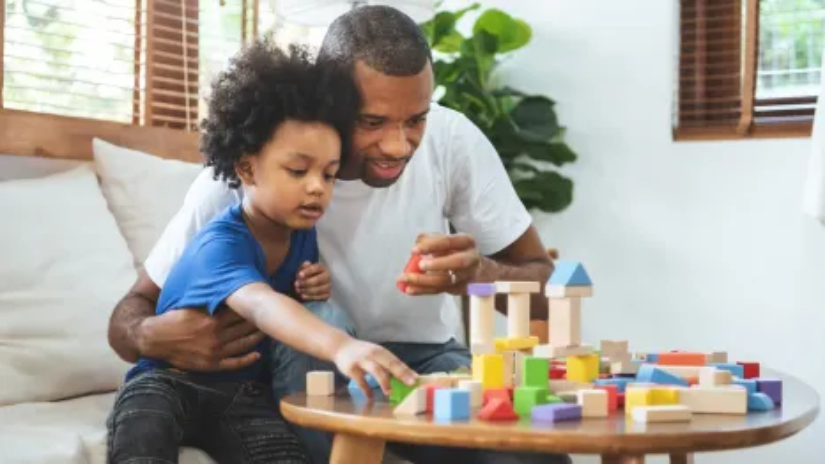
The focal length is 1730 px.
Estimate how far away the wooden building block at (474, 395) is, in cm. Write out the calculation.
Opposite edges: (472, 379), (472, 408)
Real size ≈ 3.3 cm
Size in pixels = 408 - 379 = 29 px
Depth = focal length · real size / size in pixels = 1730 · 3.3 / 29 = 196.9 cm
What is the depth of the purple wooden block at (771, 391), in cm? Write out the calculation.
Opposite edges: (775, 377), (775, 405)
Real size ≈ 3.2 cm
Size in pixels = 405 - 377 = 28 px
Depth = focal length · real size / size in pixels = 1730 · 3.2 / 28 = 197.7 cm
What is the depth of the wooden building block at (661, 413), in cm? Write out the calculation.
Opposite edges: (630, 414), (692, 412)
Real size ≈ 6.5 cm
Size in pixels = √((692 - 630)² + (414 - 412)²) = 62 px
Depth = focal length · real size / size in pixels = 1730 · 6.5 / 62 = 181.4 cm
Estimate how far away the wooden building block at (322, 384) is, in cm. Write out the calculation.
Opposite edges: (305, 383), (334, 383)
Real size ≈ 3.4 cm
Size in pixels = 334 - 305 = 29 px
Depth = focal length · real size / size in pixels = 1730 · 3.4 / 29 = 202.8 cm
